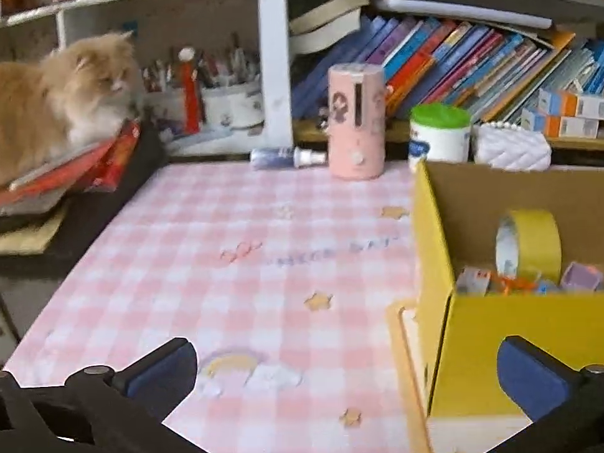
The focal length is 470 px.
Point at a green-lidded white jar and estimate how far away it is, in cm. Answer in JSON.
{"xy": [440, 135], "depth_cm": 65.3}
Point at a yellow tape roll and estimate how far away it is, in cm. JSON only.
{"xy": [528, 243], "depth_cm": 39.8}
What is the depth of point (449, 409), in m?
0.314
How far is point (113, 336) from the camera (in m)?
0.391
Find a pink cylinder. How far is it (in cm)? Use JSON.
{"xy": [355, 129], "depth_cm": 65.6}
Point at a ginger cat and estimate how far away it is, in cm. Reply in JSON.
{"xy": [23, 117], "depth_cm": 57.0}
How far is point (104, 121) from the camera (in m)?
0.652
